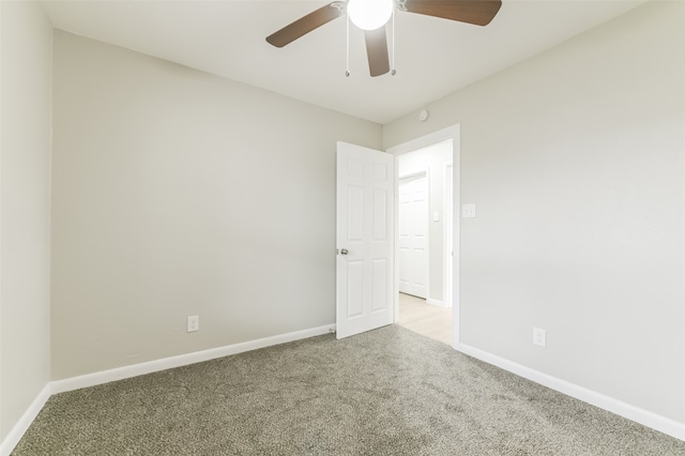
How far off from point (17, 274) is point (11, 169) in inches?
20.8

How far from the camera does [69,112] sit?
191 centimetres

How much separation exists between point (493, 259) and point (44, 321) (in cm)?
319

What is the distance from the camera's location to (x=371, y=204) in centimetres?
314

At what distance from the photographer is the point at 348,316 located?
2.93 meters

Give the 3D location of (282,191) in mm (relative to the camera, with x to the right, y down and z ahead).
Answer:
(-588, -359, 2770)

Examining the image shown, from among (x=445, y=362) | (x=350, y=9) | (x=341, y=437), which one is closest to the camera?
(x=350, y=9)

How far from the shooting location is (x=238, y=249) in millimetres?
2539

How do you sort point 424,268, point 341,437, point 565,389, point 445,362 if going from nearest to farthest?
point 341,437 → point 565,389 → point 445,362 → point 424,268

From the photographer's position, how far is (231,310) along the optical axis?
98.4 inches

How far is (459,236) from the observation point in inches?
103

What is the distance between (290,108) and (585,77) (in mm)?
2330

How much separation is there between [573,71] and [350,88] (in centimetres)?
167

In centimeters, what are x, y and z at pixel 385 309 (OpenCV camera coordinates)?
(50, 94, 327)

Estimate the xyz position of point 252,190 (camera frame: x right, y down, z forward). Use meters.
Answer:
(-0.83, -0.35, 2.61)

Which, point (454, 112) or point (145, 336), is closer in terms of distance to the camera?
point (145, 336)

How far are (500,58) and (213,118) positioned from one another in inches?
92.2

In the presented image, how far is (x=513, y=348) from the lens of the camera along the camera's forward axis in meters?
2.24

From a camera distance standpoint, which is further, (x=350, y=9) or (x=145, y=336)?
(x=145, y=336)

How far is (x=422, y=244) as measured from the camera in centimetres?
469

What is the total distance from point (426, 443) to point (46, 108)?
2.96m

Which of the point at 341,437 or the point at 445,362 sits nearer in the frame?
the point at 341,437

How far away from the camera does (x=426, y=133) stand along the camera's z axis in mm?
2949
